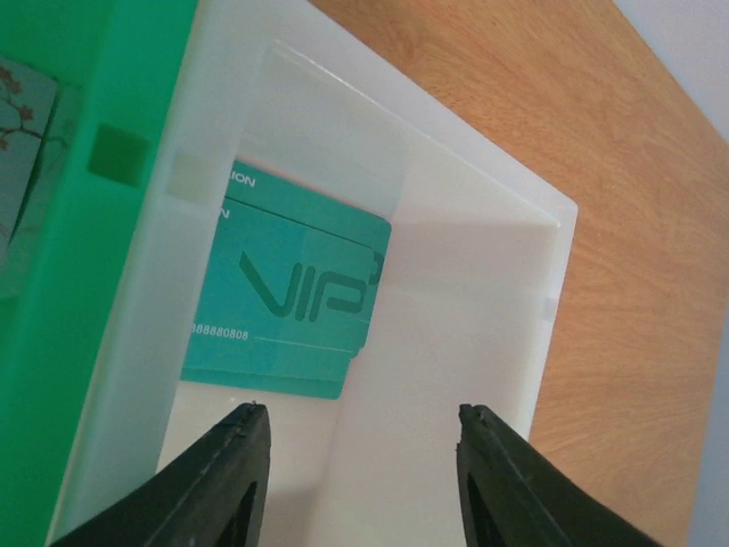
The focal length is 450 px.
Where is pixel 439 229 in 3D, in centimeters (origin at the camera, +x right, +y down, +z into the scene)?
(2.9, -1.5, 16.5)

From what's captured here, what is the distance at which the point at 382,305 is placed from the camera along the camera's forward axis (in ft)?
0.592

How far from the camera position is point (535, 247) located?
0.447 feet

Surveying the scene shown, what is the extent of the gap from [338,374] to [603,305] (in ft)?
0.836

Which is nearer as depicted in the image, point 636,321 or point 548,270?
point 548,270

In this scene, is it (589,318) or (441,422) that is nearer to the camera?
(441,422)

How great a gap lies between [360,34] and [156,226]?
0.146 metres

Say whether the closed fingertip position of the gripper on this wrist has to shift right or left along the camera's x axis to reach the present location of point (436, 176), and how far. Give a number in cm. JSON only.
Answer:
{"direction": "right", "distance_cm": 2.0}

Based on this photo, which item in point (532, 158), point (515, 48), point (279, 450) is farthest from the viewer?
point (532, 158)

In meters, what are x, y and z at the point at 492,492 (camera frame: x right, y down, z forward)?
(0.023, 0.039, 0.077)

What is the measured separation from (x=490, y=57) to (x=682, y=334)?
1.355ft

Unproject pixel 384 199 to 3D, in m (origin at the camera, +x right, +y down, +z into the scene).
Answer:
(0.009, -0.025, 0.162)

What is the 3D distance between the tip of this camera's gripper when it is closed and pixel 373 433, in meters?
0.079

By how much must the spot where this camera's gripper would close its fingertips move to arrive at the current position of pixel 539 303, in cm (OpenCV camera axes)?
(5.3, -2.4, 3.8)

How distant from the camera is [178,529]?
0.186 feet

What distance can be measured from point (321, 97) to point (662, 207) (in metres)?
0.418

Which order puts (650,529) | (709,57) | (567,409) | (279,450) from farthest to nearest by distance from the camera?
(650,529) → (709,57) → (567,409) → (279,450)

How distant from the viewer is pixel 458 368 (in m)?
0.147

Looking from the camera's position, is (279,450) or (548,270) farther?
(279,450)

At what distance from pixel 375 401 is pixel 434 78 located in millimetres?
145

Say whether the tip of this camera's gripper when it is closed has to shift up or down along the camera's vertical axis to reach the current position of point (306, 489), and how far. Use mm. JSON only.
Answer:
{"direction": "down", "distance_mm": 55}

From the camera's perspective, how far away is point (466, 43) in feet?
0.705

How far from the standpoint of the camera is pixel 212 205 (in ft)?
0.218

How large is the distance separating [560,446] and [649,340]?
0.165 meters

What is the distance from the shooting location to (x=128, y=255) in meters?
0.061

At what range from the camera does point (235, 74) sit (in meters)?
0.067

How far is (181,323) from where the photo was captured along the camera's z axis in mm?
65
